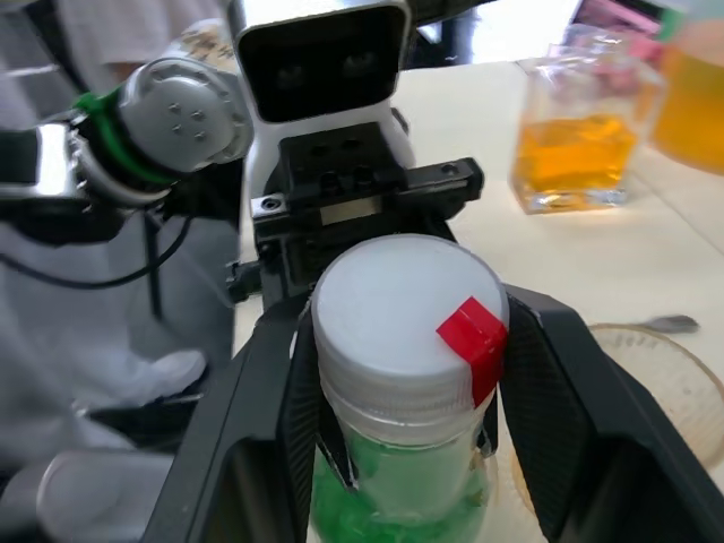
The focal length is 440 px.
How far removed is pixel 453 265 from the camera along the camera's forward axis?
0.088 m

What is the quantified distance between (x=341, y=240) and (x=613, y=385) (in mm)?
86

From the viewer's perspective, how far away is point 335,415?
0.097 m

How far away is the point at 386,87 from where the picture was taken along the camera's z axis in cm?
13.1

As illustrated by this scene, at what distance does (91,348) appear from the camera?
0.852m

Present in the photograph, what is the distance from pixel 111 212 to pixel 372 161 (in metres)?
0.207

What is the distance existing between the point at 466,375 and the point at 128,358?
1.042 metres

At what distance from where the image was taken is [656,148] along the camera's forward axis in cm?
46.9

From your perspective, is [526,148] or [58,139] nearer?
[58,139]

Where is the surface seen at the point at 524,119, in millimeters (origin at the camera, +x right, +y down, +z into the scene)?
(143, -129, 385)

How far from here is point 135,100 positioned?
0.694ft

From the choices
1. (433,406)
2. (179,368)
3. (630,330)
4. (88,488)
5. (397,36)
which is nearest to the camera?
(433,406)

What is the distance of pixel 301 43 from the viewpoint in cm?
10.7

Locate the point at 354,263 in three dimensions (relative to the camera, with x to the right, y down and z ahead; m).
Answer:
(-0.001, -0.001, 0.089)

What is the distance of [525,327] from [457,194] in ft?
0.215

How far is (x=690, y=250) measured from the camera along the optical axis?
36.3 cm

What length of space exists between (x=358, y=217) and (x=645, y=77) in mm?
333

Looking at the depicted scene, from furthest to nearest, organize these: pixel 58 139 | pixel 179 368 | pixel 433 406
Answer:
pixel 179 368, pixel 58 139, pixel 433 406

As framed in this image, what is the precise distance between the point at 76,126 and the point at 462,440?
25.6cm

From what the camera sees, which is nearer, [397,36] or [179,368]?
[397,36]

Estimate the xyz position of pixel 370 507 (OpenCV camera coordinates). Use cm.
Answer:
(0.2, 5.7, 10.4)

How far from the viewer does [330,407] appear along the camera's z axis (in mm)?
97

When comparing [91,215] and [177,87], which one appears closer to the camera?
[177,87]
